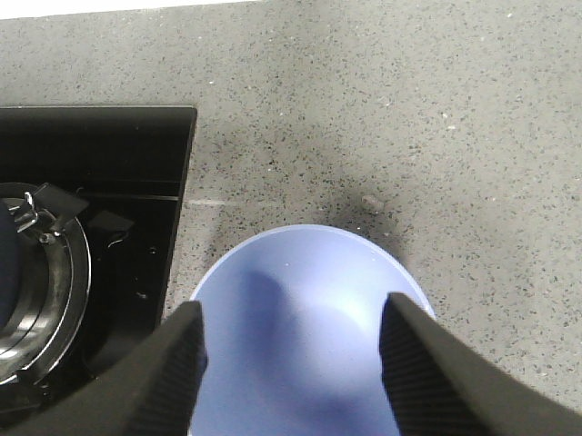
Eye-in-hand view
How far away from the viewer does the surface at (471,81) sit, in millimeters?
340
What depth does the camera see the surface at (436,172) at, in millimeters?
326
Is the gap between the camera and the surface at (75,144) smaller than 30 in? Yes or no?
yes
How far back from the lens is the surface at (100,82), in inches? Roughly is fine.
16
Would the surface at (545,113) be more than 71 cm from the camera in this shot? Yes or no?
no
